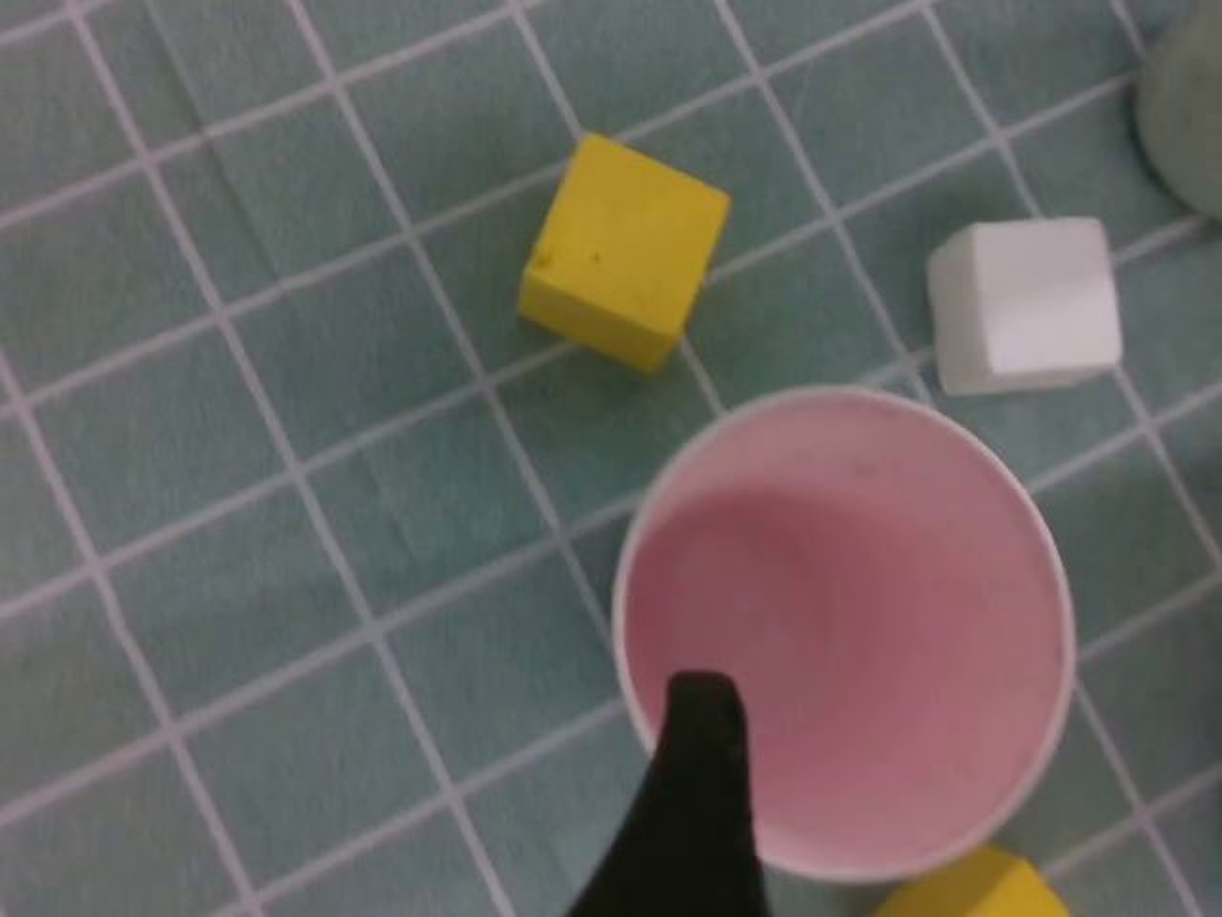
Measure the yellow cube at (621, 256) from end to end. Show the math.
Actual span ≈ 4.7 cm
Edge pixels: (584, 342), (661, 165)
Apparent span = √((661 - 584)² + (342 - 165)²) = 193 px
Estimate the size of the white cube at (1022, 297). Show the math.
Actual span ≈ 4.0 cm
Edge pixels: (1015, 222), (1032, 387)
Apparent span = √((1032 - 1015)² + (387 - 222)²) = 166 px
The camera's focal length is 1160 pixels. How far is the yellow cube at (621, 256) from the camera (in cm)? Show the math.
Depth = focal length × actual span / apparent span = 1160 × 4.7 / 193 = 28.2 cm
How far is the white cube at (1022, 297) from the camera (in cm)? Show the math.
Depth = focal length × actual span / apparent span = 1160 × 4.0 / 166 = 28.0 cm
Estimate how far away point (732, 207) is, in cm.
30.6
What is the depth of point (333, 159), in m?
0.296
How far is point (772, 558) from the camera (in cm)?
27.3
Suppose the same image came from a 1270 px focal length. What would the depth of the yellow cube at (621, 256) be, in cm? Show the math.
Depth = focal length × actual span / apparent span = 1270 × 4.7 / 193 = 30.9 cm
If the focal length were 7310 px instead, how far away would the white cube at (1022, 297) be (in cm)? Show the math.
Depth = focal length × actual span / apparent span = 7310 × 4.0 / 166 = 176.1 cm
